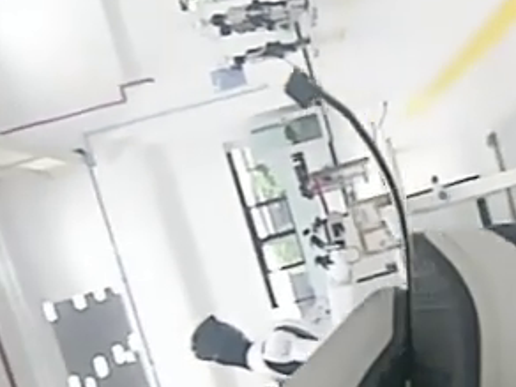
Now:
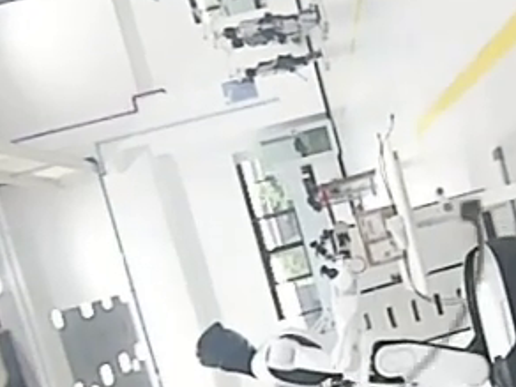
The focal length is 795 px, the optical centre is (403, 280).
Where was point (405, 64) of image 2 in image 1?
[396, 50]
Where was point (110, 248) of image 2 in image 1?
[101, 240]
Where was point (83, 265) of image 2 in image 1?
[75, 258]
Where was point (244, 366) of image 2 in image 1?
[240, 359]
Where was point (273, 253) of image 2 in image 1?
[265, 242]
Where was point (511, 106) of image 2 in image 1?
[507, 91]
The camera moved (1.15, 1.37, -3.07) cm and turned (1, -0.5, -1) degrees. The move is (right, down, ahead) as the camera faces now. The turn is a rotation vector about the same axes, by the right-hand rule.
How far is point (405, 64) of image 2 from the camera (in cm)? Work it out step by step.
Match in image 1: (396, 50)
Lens distortion: small
Corrected for the turn = (396, 50) rotated by (-1, 0.5, 1) degrees = (407, 65)
Shift in x = 407 - 405 = 2 px, too small to triangulate
Estimated depth ≈ 511.7 cm
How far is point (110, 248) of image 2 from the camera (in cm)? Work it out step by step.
Match in image 1: (101, 240)
Lens distortion: small
Corrected for the turn = (101, 240) rotated by (-1, 0.5, 1) degrees = (110, 249)
Shift in y = 249 - 248 = 1 px, too small to triangulate
Estimated depth ≈ 806.5 cm
